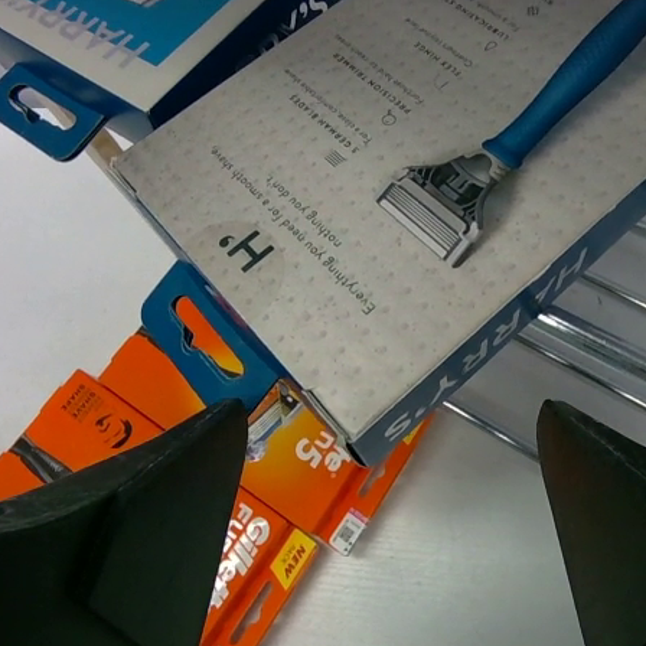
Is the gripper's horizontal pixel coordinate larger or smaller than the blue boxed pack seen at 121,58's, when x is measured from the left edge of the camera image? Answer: larger
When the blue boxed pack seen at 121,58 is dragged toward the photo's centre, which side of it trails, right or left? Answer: left
